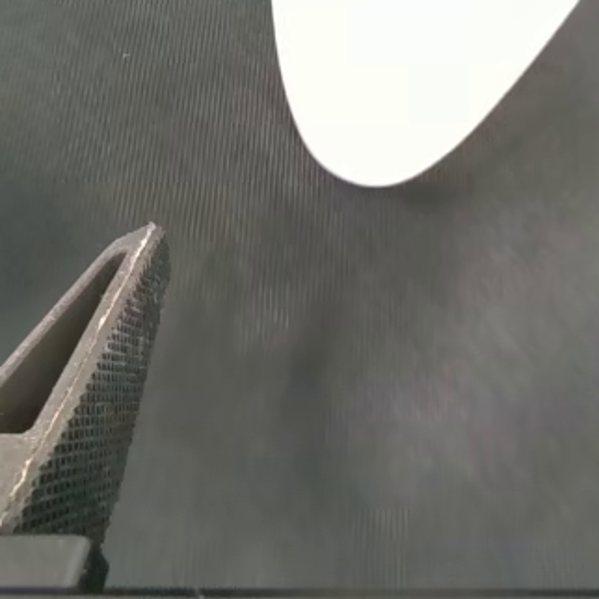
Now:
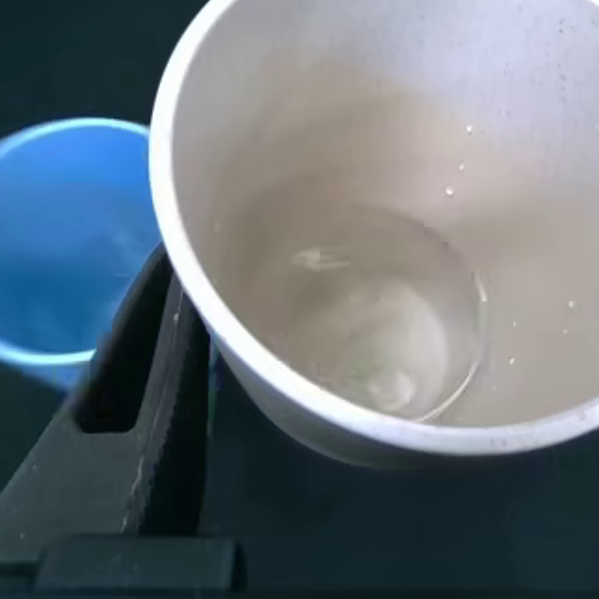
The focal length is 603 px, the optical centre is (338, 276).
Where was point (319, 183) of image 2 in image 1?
out of view
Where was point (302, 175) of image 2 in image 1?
out of view
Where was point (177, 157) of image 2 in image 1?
moved
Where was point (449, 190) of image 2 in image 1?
out of view
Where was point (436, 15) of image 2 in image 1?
out of view
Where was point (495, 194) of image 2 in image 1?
out of view
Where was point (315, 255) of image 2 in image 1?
out of view
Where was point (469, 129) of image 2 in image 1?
out of view
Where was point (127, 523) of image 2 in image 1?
on the gripper
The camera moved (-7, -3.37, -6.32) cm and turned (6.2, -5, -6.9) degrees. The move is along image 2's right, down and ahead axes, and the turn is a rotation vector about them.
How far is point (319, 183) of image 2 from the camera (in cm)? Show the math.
In image 1: out of view, so can't triangulate
Depth by eye ≈ 13.2 cm
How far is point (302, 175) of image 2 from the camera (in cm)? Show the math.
In image 1: out of view, so can't triangulate
Depth by eye ≈ 12.7 cm
